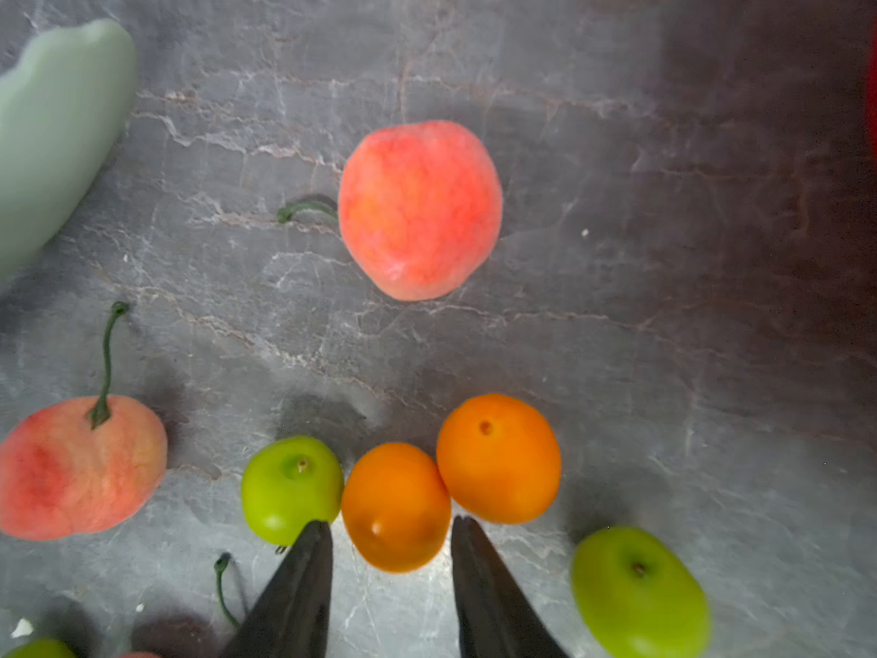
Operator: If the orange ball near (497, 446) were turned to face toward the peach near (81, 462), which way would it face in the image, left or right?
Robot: Left.
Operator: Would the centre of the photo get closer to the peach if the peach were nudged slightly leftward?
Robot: No.
